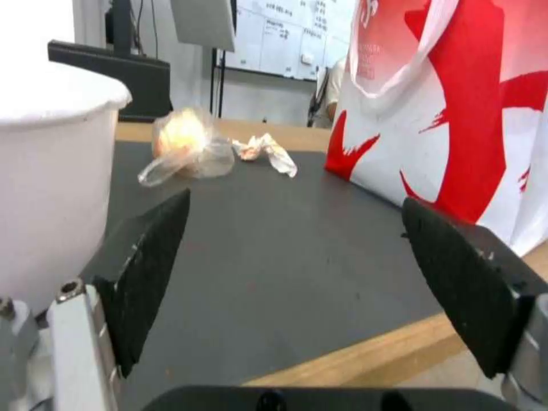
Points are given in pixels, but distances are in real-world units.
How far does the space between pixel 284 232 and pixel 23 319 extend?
0.234m

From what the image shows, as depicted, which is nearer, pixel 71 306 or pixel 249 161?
pixel 71 306

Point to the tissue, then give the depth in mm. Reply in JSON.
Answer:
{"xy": [276, 155], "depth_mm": 442}

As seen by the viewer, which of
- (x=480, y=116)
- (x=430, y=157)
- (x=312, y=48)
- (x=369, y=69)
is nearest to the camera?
(x=480, y=116)

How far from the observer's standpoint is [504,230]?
30.3cm

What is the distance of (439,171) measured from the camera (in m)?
0.330

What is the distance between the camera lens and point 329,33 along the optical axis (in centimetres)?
316.1

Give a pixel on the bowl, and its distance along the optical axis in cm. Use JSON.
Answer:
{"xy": [48, 172], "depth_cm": 13.1}

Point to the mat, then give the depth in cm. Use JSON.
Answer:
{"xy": [268, 251], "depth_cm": 25.6}

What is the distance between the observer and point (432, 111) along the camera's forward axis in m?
0.318

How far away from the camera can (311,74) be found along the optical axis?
10.509ft

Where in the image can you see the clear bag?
(186, 145)

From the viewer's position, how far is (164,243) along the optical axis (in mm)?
101

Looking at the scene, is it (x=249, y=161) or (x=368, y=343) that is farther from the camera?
(x=249, y=161)

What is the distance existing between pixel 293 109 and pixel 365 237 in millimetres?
3266

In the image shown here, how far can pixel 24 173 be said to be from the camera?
121mm

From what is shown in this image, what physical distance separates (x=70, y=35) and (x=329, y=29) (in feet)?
10.002

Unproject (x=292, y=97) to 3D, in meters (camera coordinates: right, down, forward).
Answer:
(0.234, -1.007, 3.383)

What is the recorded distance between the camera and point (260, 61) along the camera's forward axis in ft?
9.486

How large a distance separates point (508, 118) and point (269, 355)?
300mm

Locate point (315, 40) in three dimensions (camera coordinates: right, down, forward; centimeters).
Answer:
(48.0, -141.2, 311.4)
